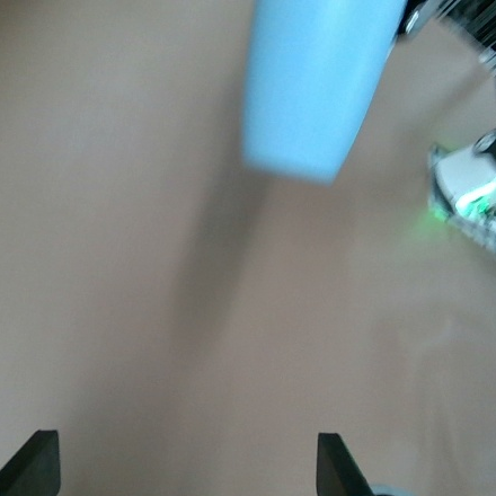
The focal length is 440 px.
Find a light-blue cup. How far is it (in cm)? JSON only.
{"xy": [318, 51], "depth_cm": 28.6}
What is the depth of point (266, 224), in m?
0.670
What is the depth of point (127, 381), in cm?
49.1
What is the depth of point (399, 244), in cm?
80.3
